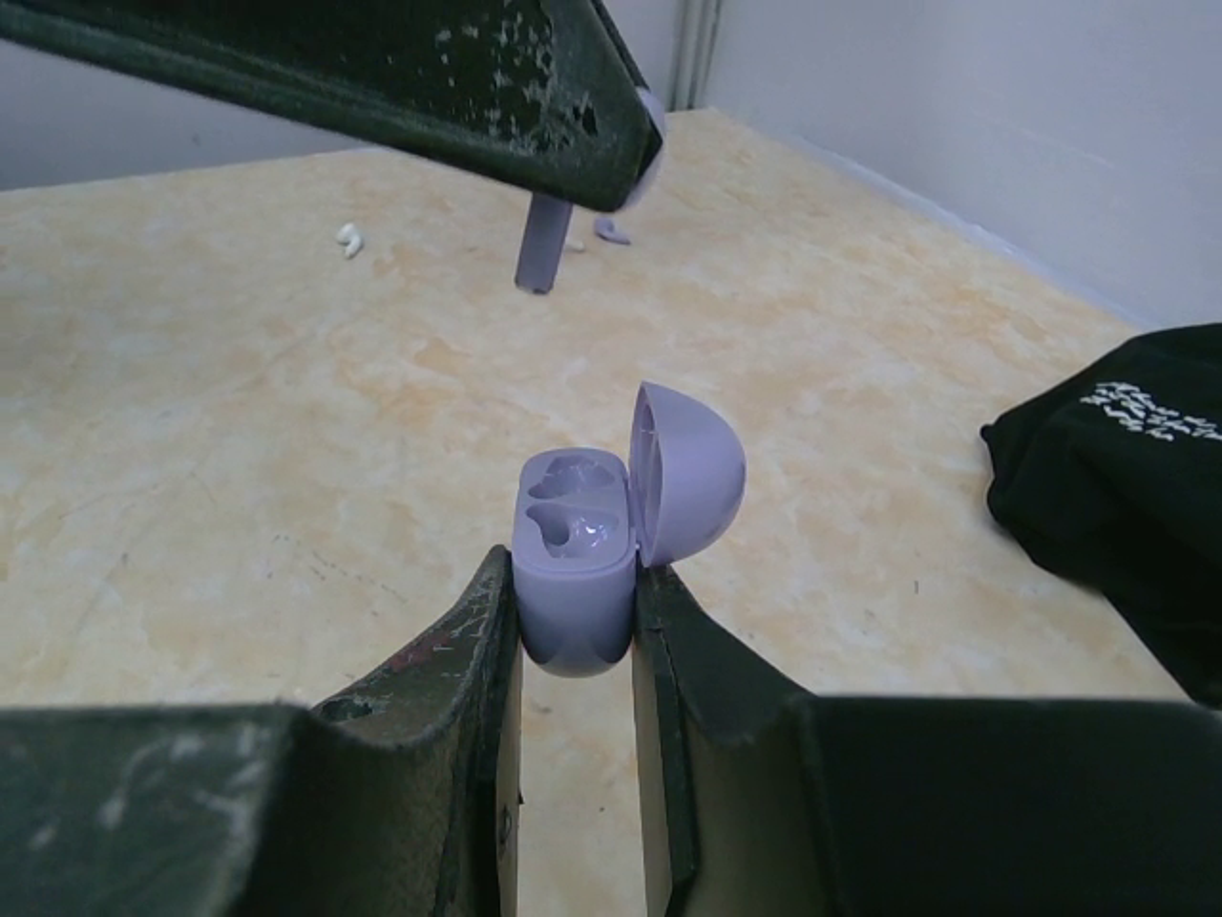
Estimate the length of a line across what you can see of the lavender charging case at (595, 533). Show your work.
True size ≈ 4.8 cm
Edge pixels: (522, 624), (701, 403)
Size in the image = sqrt((701 - 522)^2 + (624 - 403)^2) = 284 px
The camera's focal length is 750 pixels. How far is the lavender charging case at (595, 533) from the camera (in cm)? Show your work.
Depth = focal length * true size / size in the image = 750 * 4.8 / 284 = 12.7 cm
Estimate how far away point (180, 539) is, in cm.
31.4
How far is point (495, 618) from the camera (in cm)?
10.6
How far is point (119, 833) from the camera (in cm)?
3.0
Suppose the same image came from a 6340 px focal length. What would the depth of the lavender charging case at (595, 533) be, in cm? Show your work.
Depth = focal length * true size / size in the image = 6340 * 4.8 / 284 = 107.2 cm
